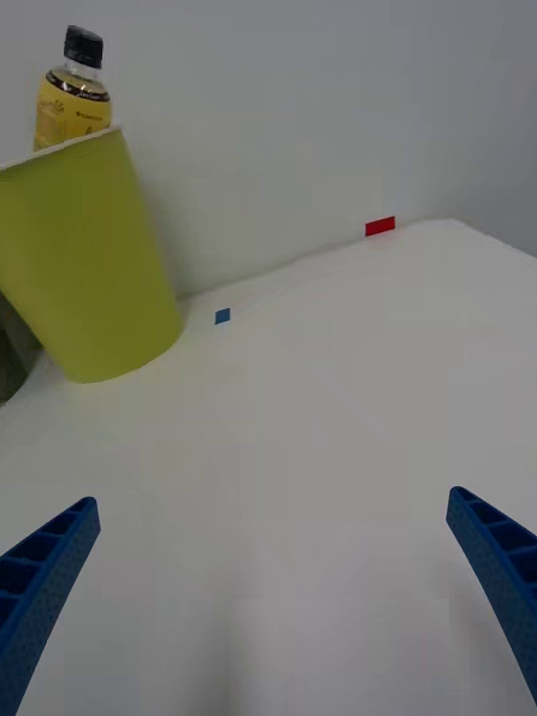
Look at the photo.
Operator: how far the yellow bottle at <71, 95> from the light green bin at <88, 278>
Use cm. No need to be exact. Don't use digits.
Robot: Sixteen centimetres.
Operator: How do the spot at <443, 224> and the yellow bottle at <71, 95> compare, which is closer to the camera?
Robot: The yellow bottle at <71, 95>.
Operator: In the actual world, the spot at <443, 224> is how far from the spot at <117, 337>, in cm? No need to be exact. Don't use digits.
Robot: Forty-four centimetres.
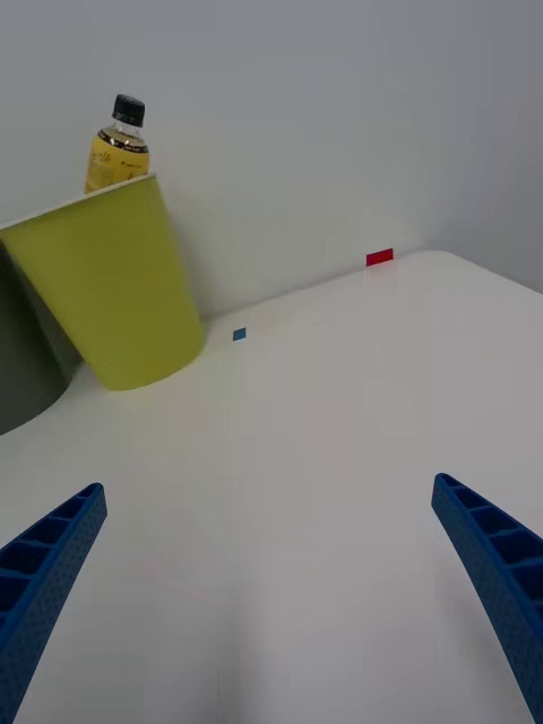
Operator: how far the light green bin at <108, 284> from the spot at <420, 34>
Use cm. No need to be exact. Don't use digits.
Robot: Fifty-one centimetres.
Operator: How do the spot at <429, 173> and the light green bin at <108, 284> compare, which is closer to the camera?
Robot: The light green bin at <108, 284>.
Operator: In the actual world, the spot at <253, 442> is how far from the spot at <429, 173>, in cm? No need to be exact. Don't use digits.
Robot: Fifty-one centimetres.
